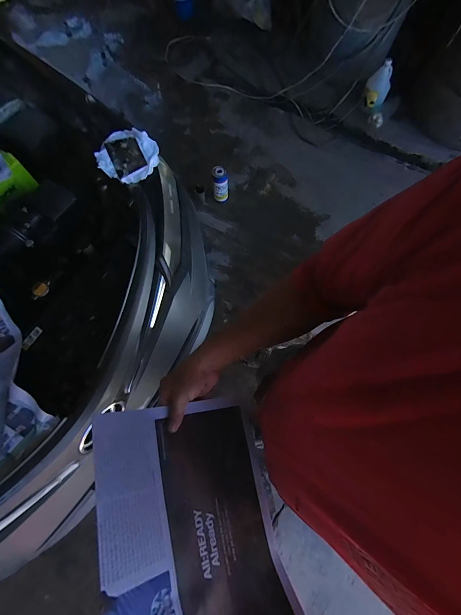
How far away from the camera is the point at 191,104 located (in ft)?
6.812

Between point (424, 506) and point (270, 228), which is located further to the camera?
point (270, 228)

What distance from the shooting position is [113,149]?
0.834 metres

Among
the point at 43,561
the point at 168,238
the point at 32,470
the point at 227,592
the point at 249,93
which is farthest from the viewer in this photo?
the point at 249,93

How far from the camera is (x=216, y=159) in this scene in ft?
5.546

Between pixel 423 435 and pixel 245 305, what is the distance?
1.328m

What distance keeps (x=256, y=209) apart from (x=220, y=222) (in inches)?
8.87

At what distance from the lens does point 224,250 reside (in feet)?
5.348

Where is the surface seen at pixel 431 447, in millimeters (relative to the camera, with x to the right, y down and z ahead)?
(128, 89, 188)

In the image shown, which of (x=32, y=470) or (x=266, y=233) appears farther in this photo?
(x=266, y=233)

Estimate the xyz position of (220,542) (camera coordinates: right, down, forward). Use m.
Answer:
(-0.015, 0.356, 0.448)

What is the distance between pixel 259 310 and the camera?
48.1 cm

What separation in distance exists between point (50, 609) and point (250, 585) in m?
1.354

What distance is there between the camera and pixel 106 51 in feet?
7.034

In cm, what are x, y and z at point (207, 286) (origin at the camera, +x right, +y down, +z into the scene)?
(-9.7, -9.0, 126.8)

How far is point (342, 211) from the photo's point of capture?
5.562 ft

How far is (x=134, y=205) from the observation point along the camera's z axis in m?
0.831

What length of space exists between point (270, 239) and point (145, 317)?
1.038 metres

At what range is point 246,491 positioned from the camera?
50.0cm

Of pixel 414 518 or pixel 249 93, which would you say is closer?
pixel 414 518

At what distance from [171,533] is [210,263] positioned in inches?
50.03

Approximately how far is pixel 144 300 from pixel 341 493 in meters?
0.672

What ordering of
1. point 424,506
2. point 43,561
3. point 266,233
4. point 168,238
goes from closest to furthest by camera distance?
point 424,506 → point 168,238 → point 43,561 → point 266,233
